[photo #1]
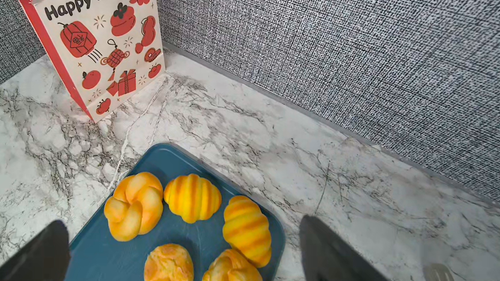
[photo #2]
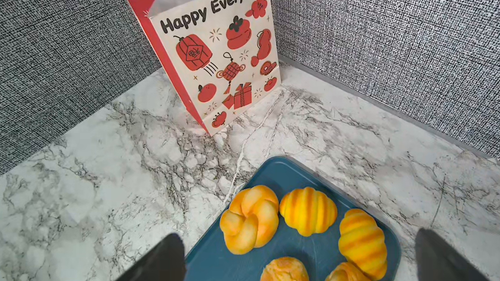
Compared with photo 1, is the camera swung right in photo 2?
No
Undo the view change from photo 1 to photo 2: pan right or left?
Right
